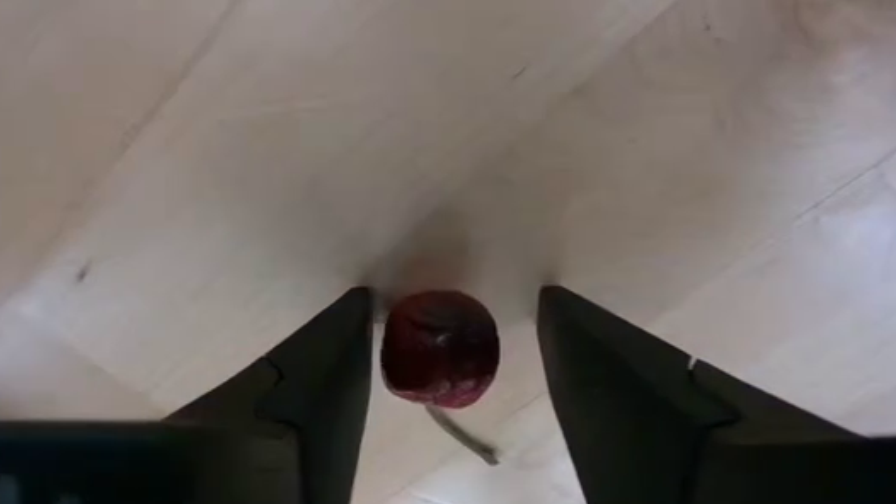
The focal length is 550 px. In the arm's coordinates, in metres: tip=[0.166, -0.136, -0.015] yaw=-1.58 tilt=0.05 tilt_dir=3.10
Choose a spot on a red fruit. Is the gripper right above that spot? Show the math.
Red fruit: pixel (440, 348)
Going straight down, the gripper lands at: (442, 309)
Gap right in the picture: about -0.001 m
Gap up in the picture: about 0.001 m
Picture right, in the arm's axes = (cos(yaw), sin(yaw)) = (cos(-1.58), sin(-1.58)) = (-0.009, -1.000)
Picture up, in the arm's axes = (-sin(yaw), cos(yaw)) = (1.000, -0.009)
Move = gap right * picture right + gap up * picture up = -0.001 * (-0.009, -1.000) + 0.001 * (1.000, -0.009) = (0.001, 0.001) m
New position = tip + move = (0.166, -0.136) + (0.001, 0.001) = (0.167, -0.135) m
Length of the move = sqrt(0.001^2 + 0.001^2) = 0.001 m
Lined up (within 0.02 m)? 0.001 < 0.02, so yes
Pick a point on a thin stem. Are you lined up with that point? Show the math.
Thin stem: pixel (464, 438)
Going straight down, the gripper lands at: (442, 309)
Gap right in the picture: about 0.006 m
Gap up in the picture: about -0.035 m
Picture right, in the arm's axes = (cos(yaw), sin(yaw)) = (cos(-1.58), sin(-1.58)) = (-0.009, -1.000)
Picture up, in the arm's axes = (-sin(yaw), cos(yaw)) = (1.000, -0.009)
Move = gap right * picture right + gap up * picture up = 0.006 * (-0.009, -1.000) + (-0.035) * (1.000, -0.009) = (-0.035, -0.006) m
New position = tip + move = (0.166, -0.136) + (-0.035, -0.006) = (0.131, -0.142) m
Length of the move = sqrt((-0.035)^2 + (-0.006)^2) = 0.036 m
Lined up (within 0.02 m)? 0.036 >= 0.02, so no
